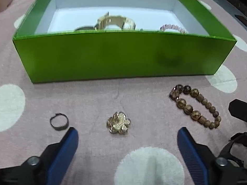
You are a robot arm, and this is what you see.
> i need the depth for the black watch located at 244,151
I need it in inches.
6.3 in.
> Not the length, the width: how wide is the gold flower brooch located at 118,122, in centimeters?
2.3 cm.
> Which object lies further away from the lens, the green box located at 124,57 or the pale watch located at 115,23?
The pale watch.
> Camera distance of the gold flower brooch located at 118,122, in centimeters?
15.7 cm.
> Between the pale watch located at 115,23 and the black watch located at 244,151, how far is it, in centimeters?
27.6 cm.
